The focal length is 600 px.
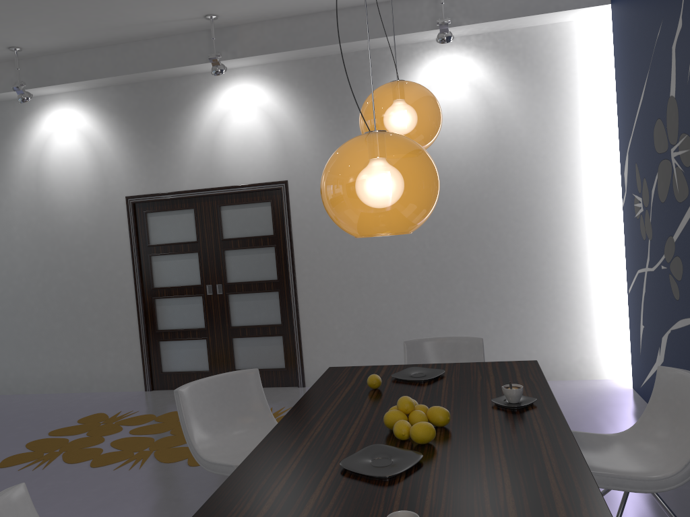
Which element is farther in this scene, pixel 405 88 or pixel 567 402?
pixel 567 402

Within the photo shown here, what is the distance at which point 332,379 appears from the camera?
3.08 meters

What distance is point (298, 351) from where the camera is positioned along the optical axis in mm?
5938

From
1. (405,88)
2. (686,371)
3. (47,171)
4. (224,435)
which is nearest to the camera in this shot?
(405,88)

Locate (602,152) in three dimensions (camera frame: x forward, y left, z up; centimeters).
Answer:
(526, -226, 93)

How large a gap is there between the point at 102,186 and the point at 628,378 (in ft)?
18.0

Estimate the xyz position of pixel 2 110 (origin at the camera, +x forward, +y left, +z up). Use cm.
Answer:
(643, 369, 159)

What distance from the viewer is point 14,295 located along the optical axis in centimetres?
656

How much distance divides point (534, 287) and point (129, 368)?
421cm

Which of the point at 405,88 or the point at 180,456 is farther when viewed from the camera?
the point at 180,456

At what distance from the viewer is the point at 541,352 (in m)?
5.48

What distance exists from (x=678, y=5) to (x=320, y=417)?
3.08 metres

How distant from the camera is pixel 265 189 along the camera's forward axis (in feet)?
19.3

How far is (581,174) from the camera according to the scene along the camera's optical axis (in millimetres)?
5310

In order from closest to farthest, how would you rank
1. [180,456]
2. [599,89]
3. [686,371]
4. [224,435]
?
[686,371] → [224,435] → [180,456] → [599,89]

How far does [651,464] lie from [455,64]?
3.97 m

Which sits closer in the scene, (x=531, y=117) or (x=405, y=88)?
(x=405, y=88)

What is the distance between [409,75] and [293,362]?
9.84 ft

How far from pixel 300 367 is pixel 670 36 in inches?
163

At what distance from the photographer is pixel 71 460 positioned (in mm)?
4432

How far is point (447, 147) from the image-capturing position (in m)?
5.52

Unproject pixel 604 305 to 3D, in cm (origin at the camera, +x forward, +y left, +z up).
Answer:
(535, -232, -42)

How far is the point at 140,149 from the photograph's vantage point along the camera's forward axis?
614 centimetres
